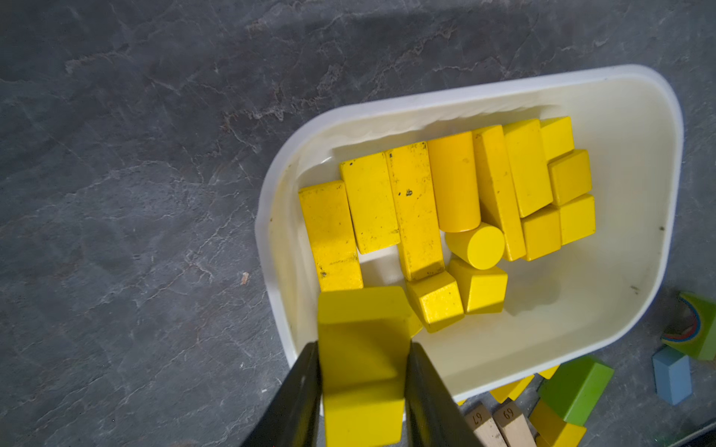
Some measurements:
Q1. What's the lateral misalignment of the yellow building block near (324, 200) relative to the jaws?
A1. 0.023 m to the left or so.

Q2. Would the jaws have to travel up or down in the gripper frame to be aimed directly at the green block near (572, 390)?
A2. Move down.

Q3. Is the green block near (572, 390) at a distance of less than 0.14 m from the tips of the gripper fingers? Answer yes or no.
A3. No

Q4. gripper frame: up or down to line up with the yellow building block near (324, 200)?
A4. It's up in the gripper's frame.

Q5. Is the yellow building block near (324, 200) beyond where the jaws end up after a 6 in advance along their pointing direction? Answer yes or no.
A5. No

